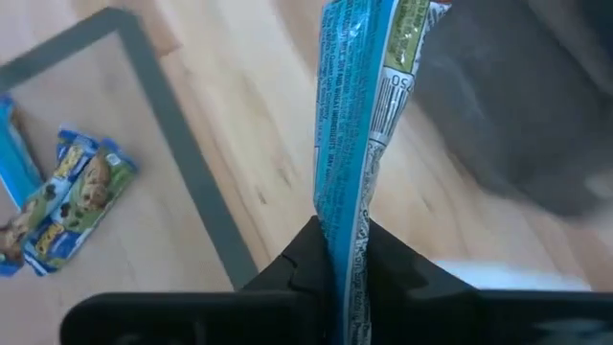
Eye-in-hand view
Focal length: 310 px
To land the fingertips on the long foil-wrapped granola bar at pixel (353,126), translate the gripper zero centimetres to the right, four centimetres up and two centimetres back.
